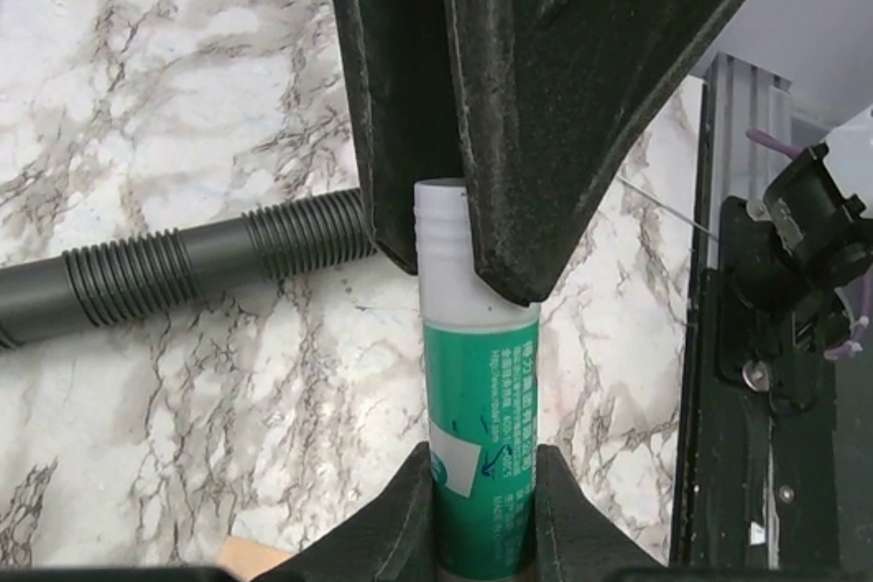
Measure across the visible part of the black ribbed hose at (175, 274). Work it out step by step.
Real size ≈ 4.1 cm
Endpoints: (166, 232), (182, 301)
Size in the image = sqrt((182 - 166)^2 + (301 - 232)^2) = 71 px
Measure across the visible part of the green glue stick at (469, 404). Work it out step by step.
Real size ≈ 1.8 cm
Endpoints: (428, 407), (536, 400)
Size in the image = sqrt((536 - 428)^2 + (407 - 400)^2) = 108 px
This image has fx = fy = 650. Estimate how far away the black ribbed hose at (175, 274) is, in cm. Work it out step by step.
Distance = focal length * real size / size in the image = 650 * 4.1 / 71 = 37.5 cm
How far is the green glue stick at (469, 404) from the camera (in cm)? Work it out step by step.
Distance = focal length * real size / size in the image = 650 * 1.8 / 108 = 10.8 cm
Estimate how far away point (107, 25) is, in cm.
48.9
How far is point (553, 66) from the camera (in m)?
0.086
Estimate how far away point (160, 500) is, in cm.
36.3
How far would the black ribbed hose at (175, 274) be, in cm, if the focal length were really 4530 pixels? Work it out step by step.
Distance = focal length * real size / size in the image = 4530 * 4.1 / 71 = 261.6 cm
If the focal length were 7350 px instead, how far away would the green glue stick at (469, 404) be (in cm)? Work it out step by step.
Distance = focal length * real size / size in the image = 7350 * 1.8 / 108 = 122.5 cm
